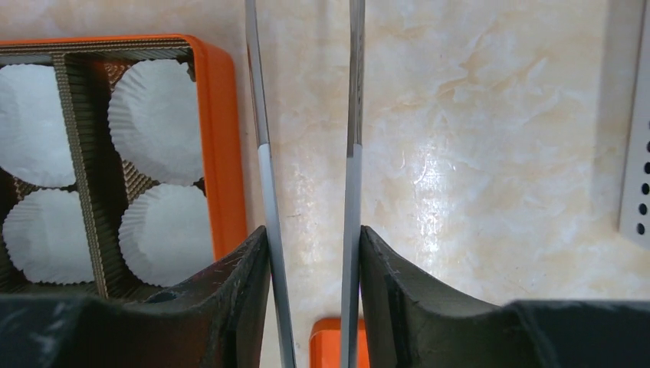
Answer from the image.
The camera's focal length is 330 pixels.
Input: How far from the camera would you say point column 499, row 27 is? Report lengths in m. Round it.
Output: roughly 0.24 m
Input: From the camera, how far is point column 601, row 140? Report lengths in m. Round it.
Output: roughly 0.25 m
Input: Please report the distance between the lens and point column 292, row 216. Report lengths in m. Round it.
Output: roughly 0.28 m
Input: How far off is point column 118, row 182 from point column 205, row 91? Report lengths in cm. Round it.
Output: roughly 12 cm
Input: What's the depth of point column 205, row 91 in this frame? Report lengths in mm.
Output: roughly 213 mm
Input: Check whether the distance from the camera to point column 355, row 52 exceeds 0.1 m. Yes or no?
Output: yes
